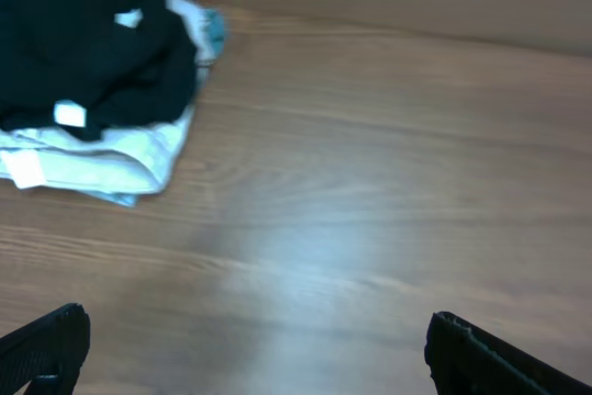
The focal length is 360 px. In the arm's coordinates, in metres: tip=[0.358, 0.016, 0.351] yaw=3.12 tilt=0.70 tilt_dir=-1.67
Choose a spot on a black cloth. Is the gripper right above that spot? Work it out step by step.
Black cloth: at (50, 53)
Where the gripper would land: (239, 293)
Offset right in the image: about -0.196 m
Offset up in the image: about 0.232 m
Image right, in the arm's axes = (cos(yaw), sin(yaw)) = (cos(3.12), sin(3.12)) = (-1.000, 0.022)
Image up, in the arm's axes = (-sin(yaw), cos(yaw)) = (-0.022, -1.000)
Move = offset right * image right + offset up * image up = -0.196 * (-1.000, 0.022) + 0.232 * (-0.022, -1.000) = (0.191, -0.236) m
Goal = tip + move = (0.358, 0.016) + (0.191, -0.236) = (0.549, -0.220) m
Length of the move = sqrt(0.191^2 + (-0.236)^2) = 0.304 m
Lined up (within 0.02 m)? 0.304 >= 0.02, so no
